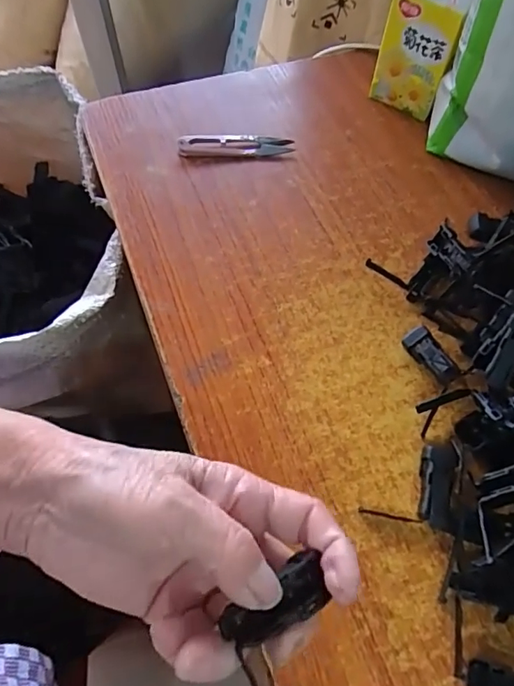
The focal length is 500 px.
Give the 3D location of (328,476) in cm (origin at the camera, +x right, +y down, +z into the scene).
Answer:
(4.5, 8.2, 31.9)

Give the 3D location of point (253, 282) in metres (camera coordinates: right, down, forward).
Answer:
(-0.002, -0.047, 0.381)

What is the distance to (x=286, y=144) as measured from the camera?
445mm

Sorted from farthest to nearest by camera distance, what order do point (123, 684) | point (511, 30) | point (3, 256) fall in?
1. point (123, 684)
2. point (3, 256)
3. point (511, 30)

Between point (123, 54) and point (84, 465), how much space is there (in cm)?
124.4

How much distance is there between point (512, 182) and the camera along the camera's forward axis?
420 millimetres

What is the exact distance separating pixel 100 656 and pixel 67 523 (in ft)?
2.243

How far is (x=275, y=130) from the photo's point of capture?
0.454 metres

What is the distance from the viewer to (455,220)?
407 mm

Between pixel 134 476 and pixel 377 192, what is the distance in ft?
1.041

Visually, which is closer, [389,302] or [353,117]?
[389,302]

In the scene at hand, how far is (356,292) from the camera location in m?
0.379

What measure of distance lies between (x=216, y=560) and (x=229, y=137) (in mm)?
360

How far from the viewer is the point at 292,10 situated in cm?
62.9

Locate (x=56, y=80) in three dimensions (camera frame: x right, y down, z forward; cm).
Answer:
(-19.9, -26.2, 49.0)

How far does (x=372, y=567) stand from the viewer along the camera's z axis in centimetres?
29.5

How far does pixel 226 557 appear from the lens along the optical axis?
205mm

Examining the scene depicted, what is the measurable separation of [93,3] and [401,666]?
1344 millimetres

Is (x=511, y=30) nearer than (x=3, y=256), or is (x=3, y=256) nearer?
(x=511, y=30)

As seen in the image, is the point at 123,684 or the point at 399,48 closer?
the point at 399,48

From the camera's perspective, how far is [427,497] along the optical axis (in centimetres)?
30.3

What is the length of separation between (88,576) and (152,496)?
6.2cm

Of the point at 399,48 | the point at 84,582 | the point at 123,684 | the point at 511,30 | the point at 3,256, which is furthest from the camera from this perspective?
the point at 123,684
